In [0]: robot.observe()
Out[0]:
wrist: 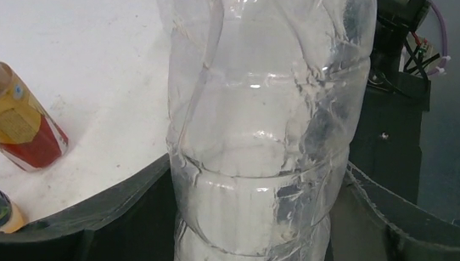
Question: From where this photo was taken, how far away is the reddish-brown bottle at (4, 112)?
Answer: 0.406 m

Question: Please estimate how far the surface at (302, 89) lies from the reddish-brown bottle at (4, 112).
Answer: 0.406 m

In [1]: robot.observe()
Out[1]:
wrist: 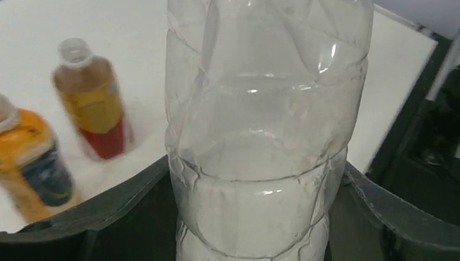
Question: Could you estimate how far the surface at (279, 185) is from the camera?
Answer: 0.092 m

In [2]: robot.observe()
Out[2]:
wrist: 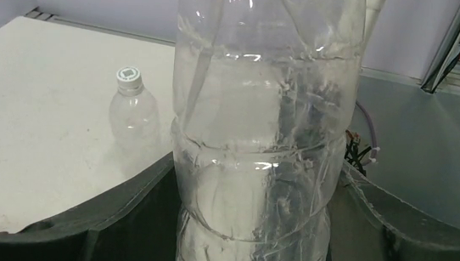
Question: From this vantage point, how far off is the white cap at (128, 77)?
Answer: 0.472 m

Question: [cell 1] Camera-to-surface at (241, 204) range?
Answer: 0.094 m

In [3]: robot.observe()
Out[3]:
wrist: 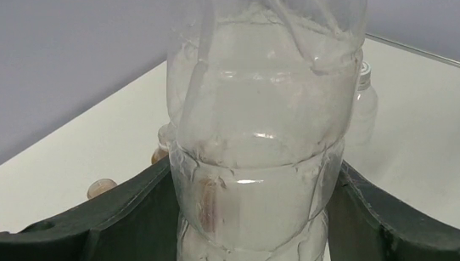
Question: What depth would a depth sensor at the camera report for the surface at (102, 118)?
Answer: 0.758 m

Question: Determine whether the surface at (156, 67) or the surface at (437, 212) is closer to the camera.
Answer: the surface at (437, 212)

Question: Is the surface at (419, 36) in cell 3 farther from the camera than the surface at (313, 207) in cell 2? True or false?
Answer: true

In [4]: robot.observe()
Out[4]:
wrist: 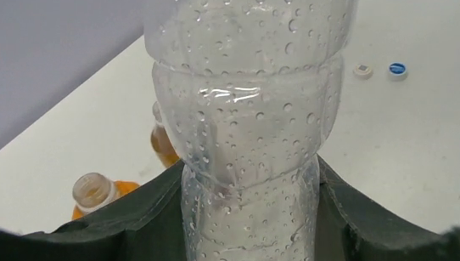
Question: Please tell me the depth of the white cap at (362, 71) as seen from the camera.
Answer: 0.573 m

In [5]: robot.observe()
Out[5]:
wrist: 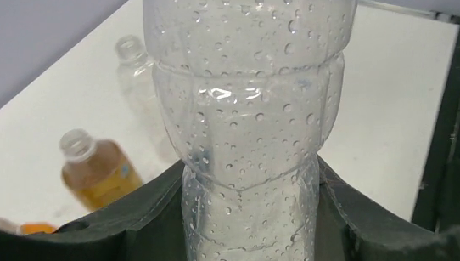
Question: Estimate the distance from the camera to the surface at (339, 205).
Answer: 0.087 m

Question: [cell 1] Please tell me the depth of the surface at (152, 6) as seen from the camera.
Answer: 0.723 m

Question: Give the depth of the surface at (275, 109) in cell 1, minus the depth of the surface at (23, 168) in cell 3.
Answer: -0.601 m

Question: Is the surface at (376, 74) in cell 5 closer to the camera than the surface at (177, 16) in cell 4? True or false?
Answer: false

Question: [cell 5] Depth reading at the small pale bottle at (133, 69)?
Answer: 0.431 m

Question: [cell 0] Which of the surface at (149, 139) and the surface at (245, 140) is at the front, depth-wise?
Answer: the surface at (245, 140)

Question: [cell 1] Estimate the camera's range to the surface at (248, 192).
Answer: 0.093 m

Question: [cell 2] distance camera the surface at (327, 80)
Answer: 0.090 m

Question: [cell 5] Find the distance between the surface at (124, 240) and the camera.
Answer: 0.067 m

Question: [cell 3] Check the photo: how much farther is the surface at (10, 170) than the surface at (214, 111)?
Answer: 0.602 m

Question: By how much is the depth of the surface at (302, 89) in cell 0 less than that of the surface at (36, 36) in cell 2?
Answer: 0.815 m

